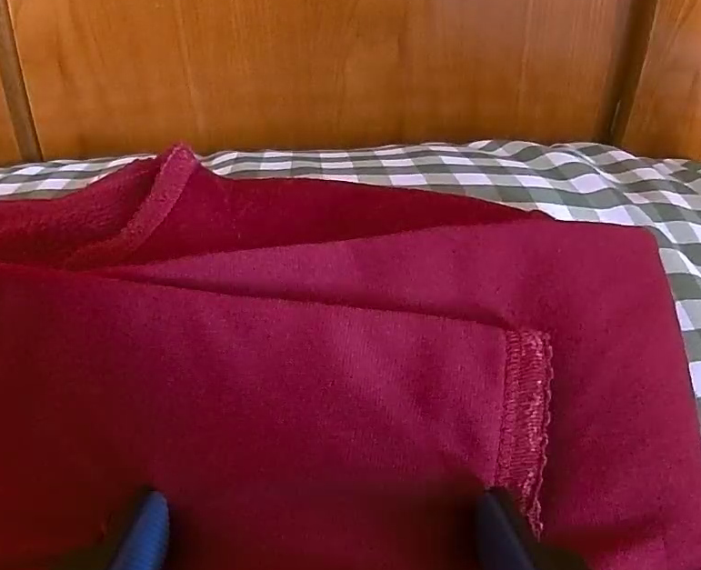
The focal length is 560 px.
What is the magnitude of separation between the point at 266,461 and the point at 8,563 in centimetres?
6.7

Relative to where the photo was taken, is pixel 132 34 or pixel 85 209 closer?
pixel 85 209

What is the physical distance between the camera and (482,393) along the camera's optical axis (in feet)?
0.451

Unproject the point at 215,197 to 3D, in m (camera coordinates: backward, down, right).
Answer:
(-0.192, -0.031, -0.047)

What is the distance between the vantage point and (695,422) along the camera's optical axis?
135 mm

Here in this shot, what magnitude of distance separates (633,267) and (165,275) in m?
0.150

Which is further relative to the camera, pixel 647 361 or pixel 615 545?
pixel 647 361

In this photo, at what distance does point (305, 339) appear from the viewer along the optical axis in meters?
0.140

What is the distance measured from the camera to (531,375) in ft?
0.467

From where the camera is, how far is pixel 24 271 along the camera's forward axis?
146 millimetres

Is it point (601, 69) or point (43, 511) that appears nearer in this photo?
point (43, 511)

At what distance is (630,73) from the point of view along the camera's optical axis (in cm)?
33.2

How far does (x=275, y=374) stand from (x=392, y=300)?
0.041 metres

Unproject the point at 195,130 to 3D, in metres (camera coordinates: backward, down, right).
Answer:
(-0.338, -0.099, -0.096)

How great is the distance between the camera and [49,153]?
332 millimetres

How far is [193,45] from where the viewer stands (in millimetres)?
306

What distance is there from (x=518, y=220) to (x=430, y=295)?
0.049 meters

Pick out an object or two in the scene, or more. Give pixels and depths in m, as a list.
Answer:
- wooden panelling [306, 27]: 0.307 m
